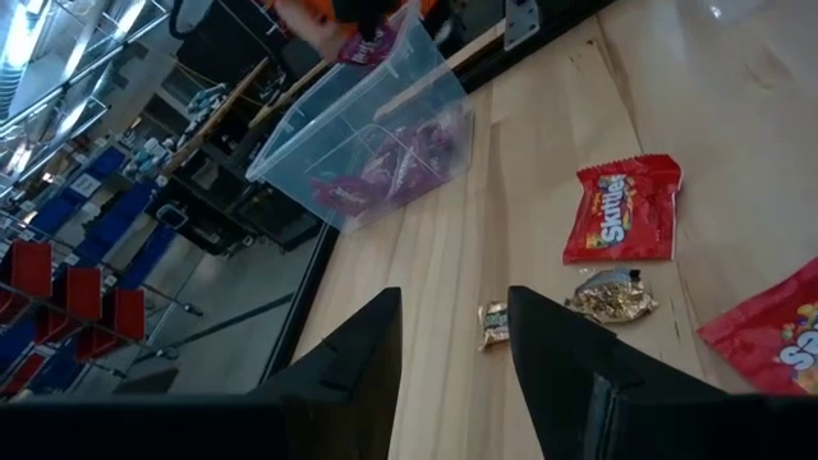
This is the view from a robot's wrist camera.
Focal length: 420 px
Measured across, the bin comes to 245 millimetres.
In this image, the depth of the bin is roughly 450 millimetres.
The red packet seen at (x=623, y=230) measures 63 millimetres across.
